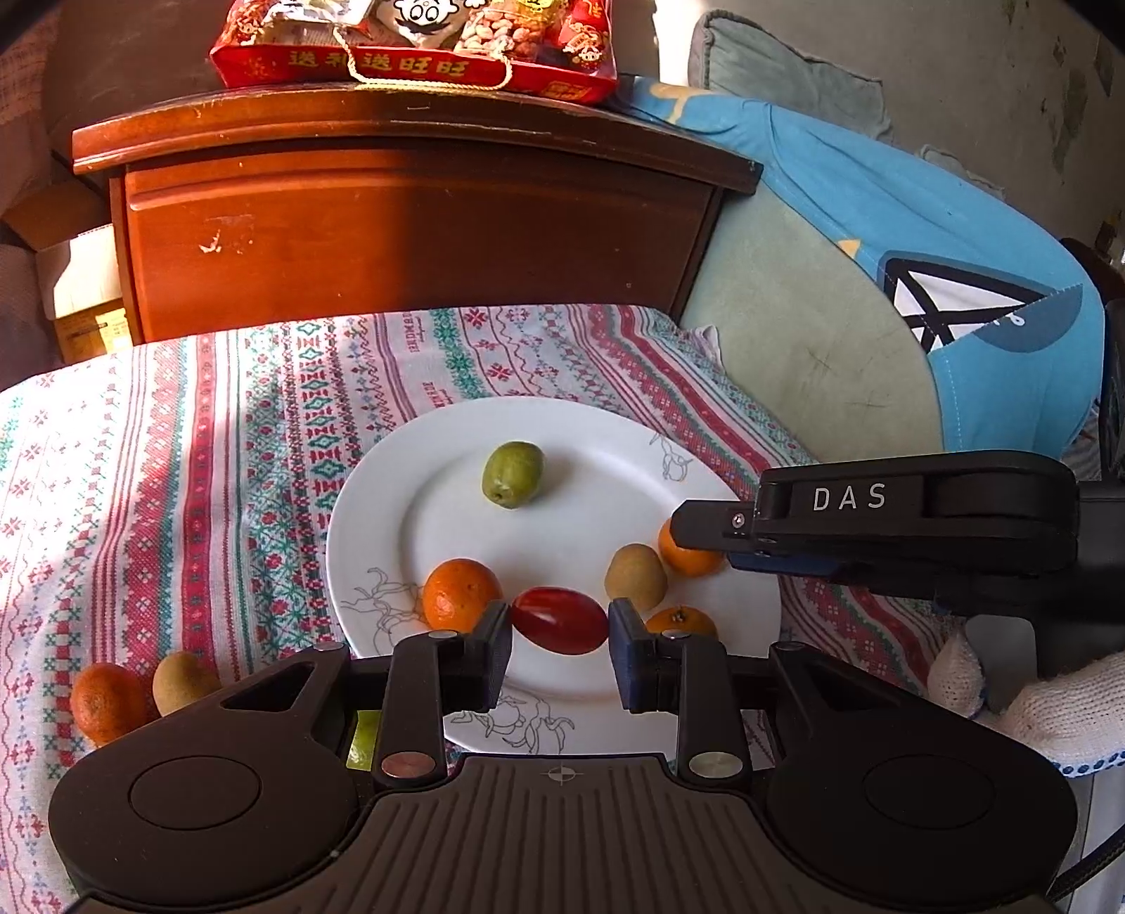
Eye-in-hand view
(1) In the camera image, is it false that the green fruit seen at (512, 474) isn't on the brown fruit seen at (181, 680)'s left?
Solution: No.
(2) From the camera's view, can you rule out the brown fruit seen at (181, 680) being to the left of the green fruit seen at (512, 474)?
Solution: No.
